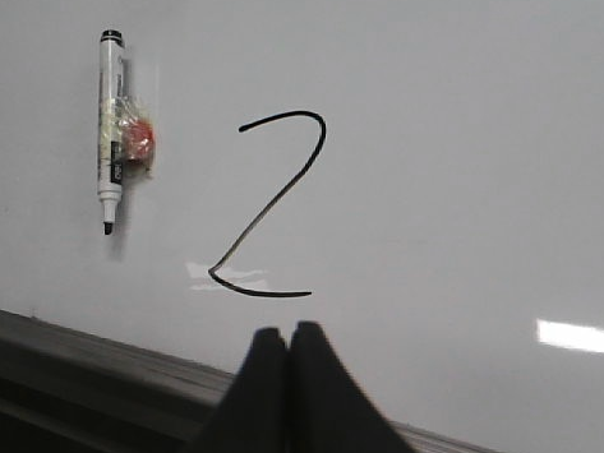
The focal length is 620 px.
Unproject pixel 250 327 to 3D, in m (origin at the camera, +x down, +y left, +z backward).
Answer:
(0.057, 0.029, -0.355)

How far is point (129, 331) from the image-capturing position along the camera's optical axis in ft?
1.272

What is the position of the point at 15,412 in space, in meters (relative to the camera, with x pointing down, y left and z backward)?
(0.146, 0.224, -0.496)

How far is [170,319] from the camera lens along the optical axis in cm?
37.7

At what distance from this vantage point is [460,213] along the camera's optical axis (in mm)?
317

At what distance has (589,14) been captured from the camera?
309 mm

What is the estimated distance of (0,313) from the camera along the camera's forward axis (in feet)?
1.426

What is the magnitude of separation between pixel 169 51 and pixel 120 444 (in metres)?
0.265

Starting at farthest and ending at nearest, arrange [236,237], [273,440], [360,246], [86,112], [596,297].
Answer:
1. [86,112]
2. [236,237]
3. [360,246]
4. [596,297]
5. [273,440]

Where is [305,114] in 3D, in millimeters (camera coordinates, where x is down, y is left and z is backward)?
(-66, -2, -366)

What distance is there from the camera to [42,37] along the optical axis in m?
0.477

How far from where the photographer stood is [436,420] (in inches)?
11.96

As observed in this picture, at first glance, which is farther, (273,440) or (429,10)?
(429,10)

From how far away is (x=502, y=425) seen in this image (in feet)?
0.956

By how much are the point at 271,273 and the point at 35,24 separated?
29.5 centimetres

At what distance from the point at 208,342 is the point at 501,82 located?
0.703 ft

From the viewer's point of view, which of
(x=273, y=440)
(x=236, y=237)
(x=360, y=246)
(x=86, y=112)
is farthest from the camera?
(x=86, y=112)

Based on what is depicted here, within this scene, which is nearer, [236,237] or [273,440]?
[273,440]

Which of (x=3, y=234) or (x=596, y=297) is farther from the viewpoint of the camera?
(x=3, y=234)

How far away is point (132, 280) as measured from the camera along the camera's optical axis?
15.55 inches

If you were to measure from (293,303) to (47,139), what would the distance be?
235 mm

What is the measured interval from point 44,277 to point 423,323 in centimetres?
26.2

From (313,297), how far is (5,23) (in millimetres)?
354
